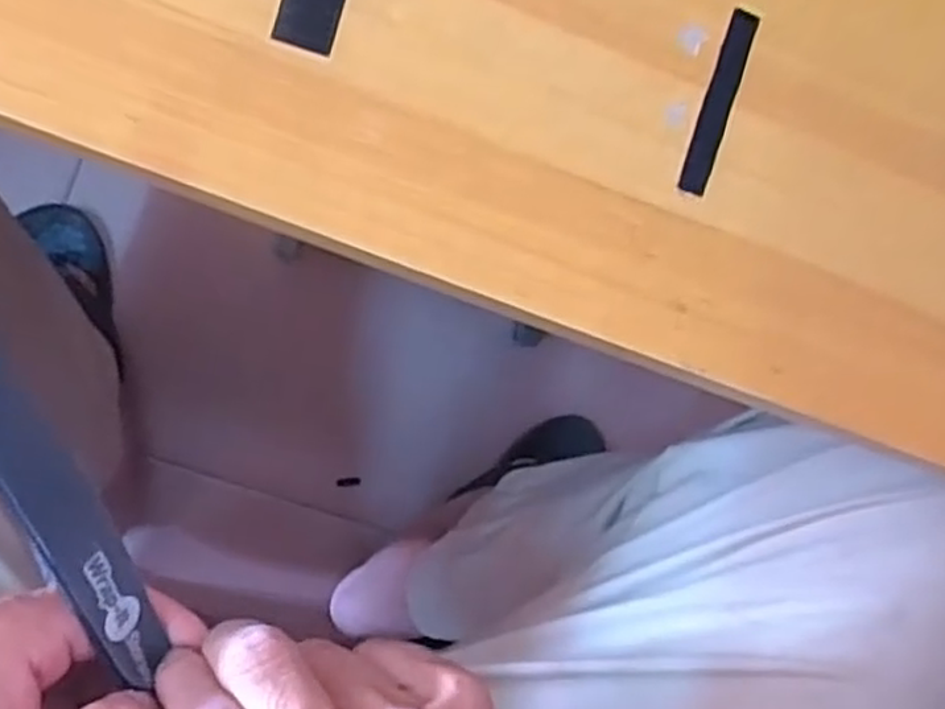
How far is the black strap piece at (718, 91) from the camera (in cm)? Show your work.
Edge pixels: (747, 11), (688, 194)
Actual span ≈ 6.8 cm
Span in pixels = √((747 − 688)² + (194 − 11)²) = 192 px
Focal length ≈ 900 px
Depth = focal length × actual span / span in pixels = 900 × 6.8 / 192 = 31.9 cm
